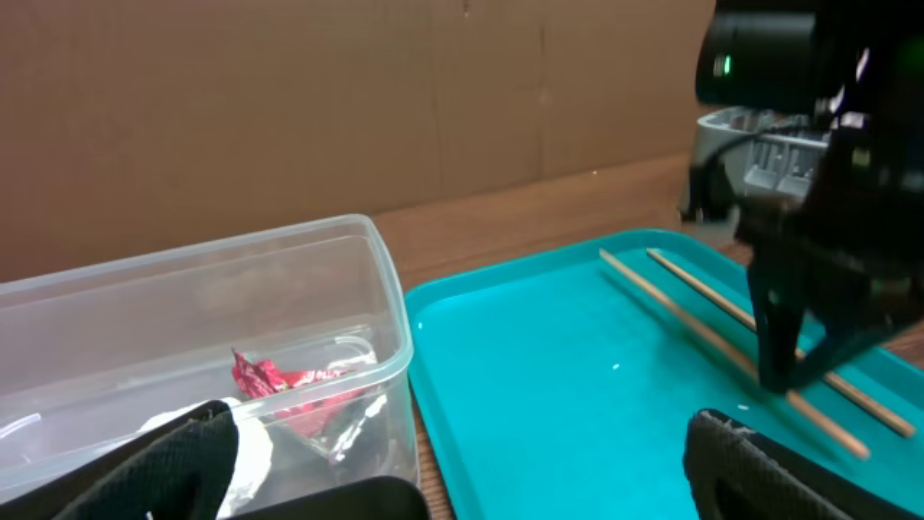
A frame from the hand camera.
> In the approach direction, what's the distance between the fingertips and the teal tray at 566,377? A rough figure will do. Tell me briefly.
Still 0.20 meters.
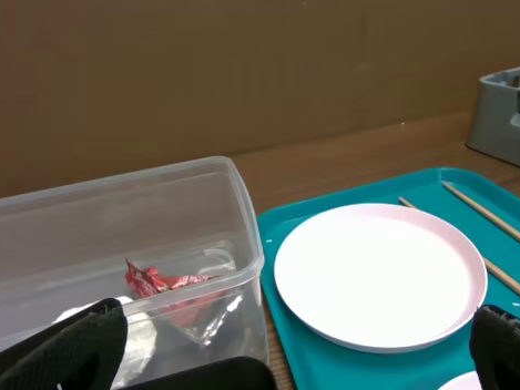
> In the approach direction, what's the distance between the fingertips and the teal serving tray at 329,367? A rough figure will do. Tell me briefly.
Still 0.11 meters.
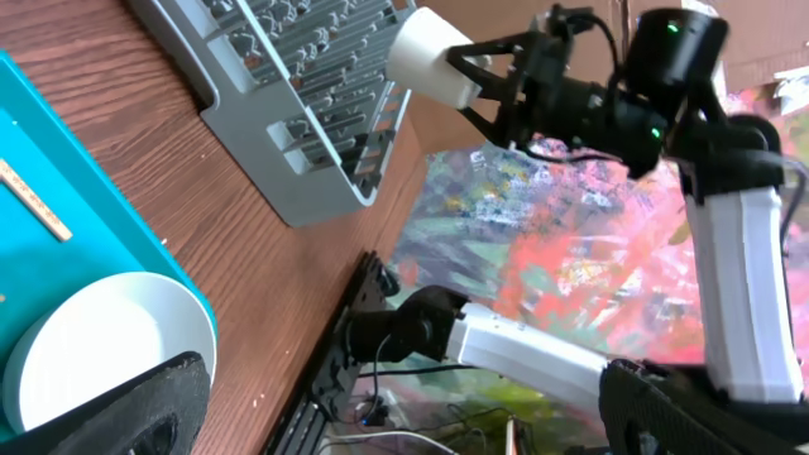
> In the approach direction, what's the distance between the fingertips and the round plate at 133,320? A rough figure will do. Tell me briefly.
Still 0.16 meters.
